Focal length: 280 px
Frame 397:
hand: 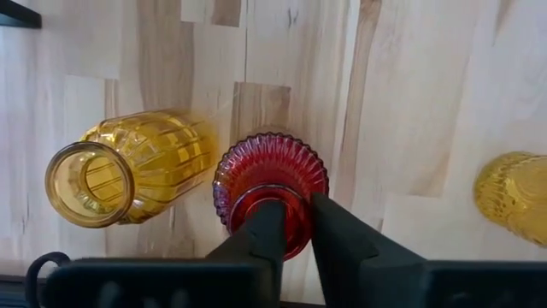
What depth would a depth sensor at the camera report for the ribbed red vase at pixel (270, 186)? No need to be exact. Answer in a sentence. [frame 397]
The depth at the ribbed red vase at pixel (270, 186) is 97 millimeters.
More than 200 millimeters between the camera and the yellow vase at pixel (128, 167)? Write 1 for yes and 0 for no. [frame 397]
0
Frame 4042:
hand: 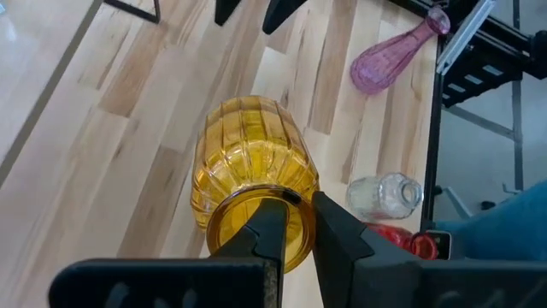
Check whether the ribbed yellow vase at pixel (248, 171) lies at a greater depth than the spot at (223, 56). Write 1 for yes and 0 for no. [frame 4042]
0
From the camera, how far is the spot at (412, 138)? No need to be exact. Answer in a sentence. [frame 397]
The range from the camera to the spot at (412, 138) is 218 millimeters.
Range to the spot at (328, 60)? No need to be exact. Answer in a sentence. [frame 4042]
The camera is separated from the spot at (328, 60) by 446 millimeters.
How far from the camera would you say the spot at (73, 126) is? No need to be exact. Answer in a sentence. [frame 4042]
The spot at (73, 126) lies at roughly 316 millimeters from the camera.
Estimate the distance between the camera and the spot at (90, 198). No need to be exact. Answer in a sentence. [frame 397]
From the lens, the spot at (90, 198) is about 116 millimeters away.
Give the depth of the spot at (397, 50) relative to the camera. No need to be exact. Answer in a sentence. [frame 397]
The distance between the lens and the spot at (397, 50) is 207 millimeters.
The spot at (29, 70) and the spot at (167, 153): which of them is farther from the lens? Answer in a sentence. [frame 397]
Between the spot at (29, 70) and the spot at (167, 153), the more distant from the lens is the spot at (29, 70).
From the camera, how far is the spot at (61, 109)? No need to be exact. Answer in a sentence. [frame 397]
The depth of the spot at (61, 109) is 215 millimeters.
